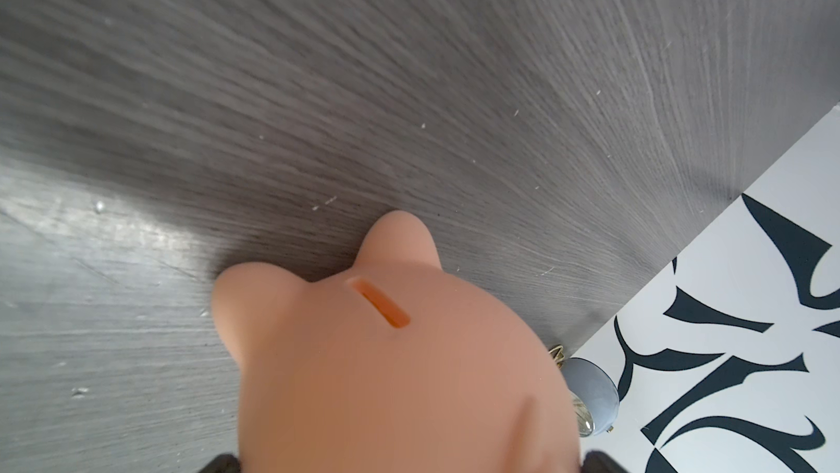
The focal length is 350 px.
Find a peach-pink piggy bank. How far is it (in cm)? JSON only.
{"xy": [409, 432], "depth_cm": 7.7}
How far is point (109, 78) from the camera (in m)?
0.071
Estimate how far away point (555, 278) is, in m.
0.289
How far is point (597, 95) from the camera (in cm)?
15.9
